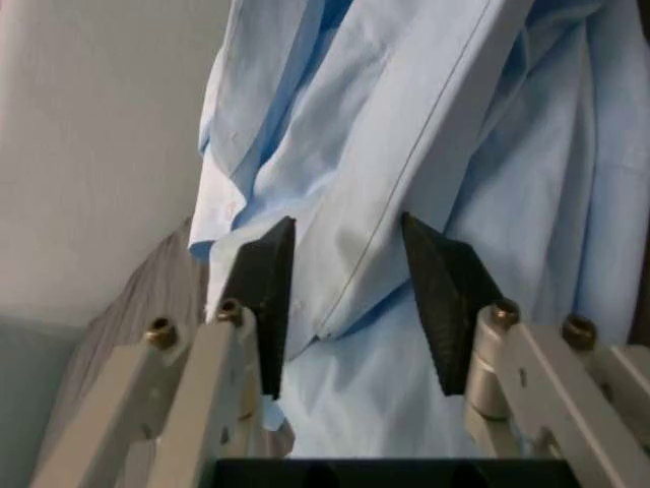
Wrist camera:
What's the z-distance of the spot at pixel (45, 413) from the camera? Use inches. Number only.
43.6

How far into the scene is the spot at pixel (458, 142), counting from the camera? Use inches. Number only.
6.0

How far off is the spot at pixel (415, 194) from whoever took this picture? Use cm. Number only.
15.0

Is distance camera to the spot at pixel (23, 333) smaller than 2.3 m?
yes

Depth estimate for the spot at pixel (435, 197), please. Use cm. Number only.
15.9

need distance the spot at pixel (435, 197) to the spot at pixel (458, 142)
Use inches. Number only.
0.8

